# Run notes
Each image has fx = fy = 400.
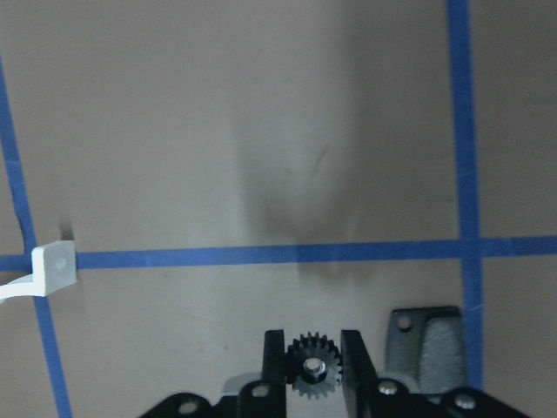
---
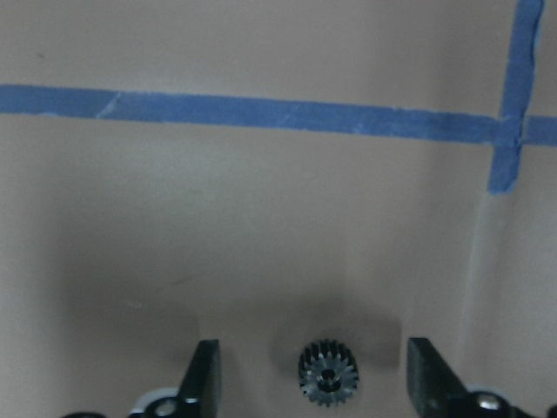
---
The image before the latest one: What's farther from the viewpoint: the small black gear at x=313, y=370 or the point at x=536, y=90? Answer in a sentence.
Comparing the small black gear at x=313, y=370 with the point at x=536, y=90, the object at greater depth is the point at x=536, y=90.

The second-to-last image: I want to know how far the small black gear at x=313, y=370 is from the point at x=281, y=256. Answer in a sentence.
Taking depth into account, the small black gear at x=313, y=370 and the point at x=281, y=256 are 8.0 cm apart.

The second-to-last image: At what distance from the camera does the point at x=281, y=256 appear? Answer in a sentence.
The z-distance from the camera to the point at x=281, y=256 is 21.5 cm.

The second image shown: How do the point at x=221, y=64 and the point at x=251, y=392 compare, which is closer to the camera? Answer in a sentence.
When the point at x=221, y=64 and the point at x=251, y=392 are compared by distance to the camera, the closer is the point at x=221, y=64.

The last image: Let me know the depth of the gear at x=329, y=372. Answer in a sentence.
The distance between the lens and the gear at x=329, y=372 is 15.0 cm.

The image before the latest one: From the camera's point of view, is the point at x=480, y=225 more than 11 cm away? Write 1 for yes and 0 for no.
1

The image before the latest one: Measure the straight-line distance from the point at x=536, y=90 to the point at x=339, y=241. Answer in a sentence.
The segment joining the point at x=536, y=90 and the point at x=339, y=241 has a length of 11.5 cm.

